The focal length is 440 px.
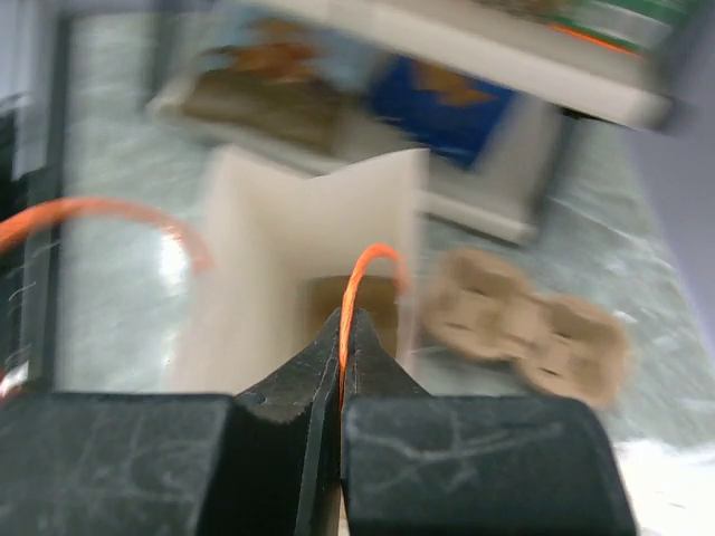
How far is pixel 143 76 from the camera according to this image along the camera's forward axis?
559 mm

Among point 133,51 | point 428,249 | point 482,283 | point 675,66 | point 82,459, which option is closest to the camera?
point 82,459

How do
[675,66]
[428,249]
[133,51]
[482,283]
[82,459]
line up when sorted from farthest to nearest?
1. [133,51]
2. [428,249]
3. [482,283]
4. [675,66]
5. [82,459]

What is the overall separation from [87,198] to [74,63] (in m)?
0.200

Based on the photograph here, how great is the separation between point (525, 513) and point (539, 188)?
51.3cm

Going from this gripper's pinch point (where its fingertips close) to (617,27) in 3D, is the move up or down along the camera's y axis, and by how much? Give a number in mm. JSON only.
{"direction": "up", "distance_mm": 192}

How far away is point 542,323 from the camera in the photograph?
1.508ft

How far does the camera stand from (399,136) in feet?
1.715

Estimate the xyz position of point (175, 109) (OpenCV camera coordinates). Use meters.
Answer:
(-0.213, -0.175, 0.489)

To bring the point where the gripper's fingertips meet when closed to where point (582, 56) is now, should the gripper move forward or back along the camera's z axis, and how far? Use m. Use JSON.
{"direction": "forward", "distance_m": 0.175}

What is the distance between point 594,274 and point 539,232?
0.272 ft

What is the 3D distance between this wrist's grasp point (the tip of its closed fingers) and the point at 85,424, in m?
0.118

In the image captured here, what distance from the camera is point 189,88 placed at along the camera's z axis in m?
0.489

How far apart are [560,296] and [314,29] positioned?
16.92 inches

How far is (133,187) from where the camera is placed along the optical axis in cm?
50.4

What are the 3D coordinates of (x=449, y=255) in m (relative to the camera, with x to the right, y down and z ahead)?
(0.086, -0.011, 0.454)

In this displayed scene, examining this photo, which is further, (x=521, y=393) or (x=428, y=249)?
(x=428, y=249)

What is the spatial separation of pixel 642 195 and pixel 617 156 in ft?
0.210

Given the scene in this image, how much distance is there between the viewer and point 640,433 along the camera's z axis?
0.471m

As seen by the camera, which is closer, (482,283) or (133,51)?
(482,283)

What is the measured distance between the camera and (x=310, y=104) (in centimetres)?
49.3

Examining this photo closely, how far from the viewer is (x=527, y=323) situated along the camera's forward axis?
439 millimetres

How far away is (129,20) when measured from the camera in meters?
0.588

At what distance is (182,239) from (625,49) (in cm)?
45.2

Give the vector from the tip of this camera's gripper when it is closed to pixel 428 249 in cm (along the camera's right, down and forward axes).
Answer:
(7.9, -3.7, 36.9)

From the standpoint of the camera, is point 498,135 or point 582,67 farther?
point 498,135

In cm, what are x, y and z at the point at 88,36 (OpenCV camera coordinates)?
(-36.4, -30.2, 57.1)
